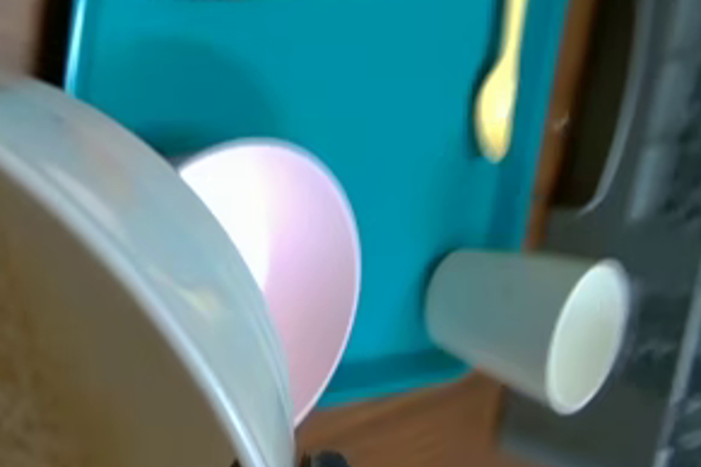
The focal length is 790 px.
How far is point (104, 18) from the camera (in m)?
0.269
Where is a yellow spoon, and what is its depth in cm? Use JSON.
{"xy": [499, 85], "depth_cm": 41.9}
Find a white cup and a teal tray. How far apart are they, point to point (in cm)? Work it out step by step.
White cup: pixel (526, 311), depth ≈ 37.7 cm
Teal tray: pixel (333, 63), depth ≈ 34.7 cm
Gap across the image ≈ 14.8 cm
Depth gap = 37.7 − 34.7 = 3.0 cm
Straight-line distance = √(gap across the image² + depth gap²) = √(14.8² + 3.0²) = 15.1 cm
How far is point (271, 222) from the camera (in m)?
0.311
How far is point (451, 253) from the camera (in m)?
0.432
